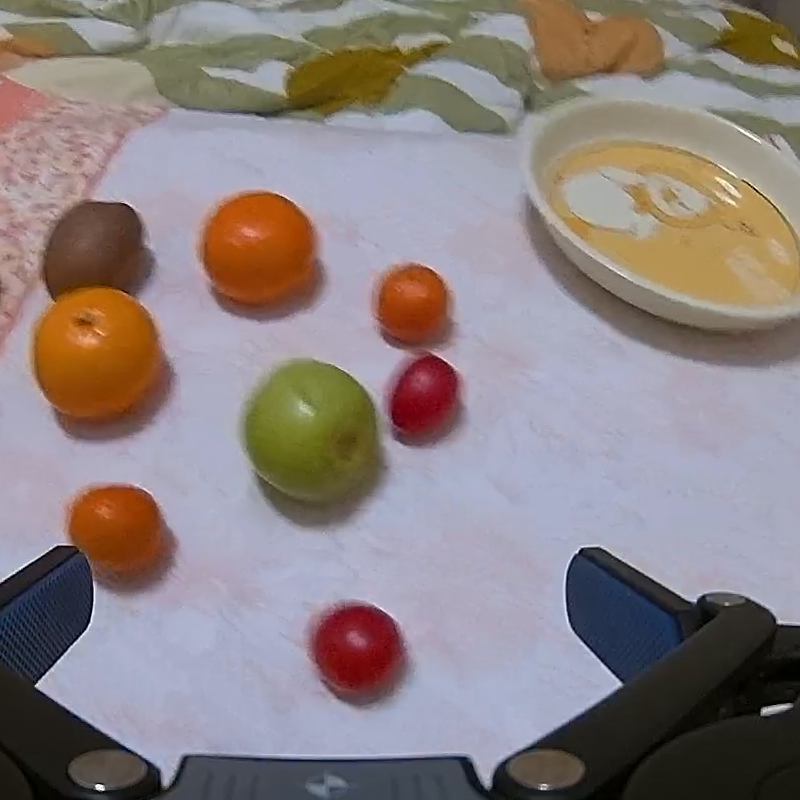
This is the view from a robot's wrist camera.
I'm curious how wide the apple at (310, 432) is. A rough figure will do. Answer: Side to side, the width of the apple at (310, 432) is about 5 centimetres.
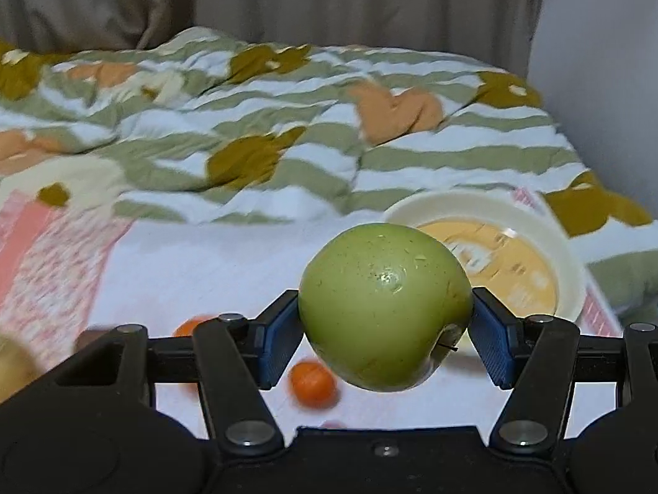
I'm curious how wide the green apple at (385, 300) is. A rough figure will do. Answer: Side to side, the width of the green apple at (385, 300) is about 5 centimetres.
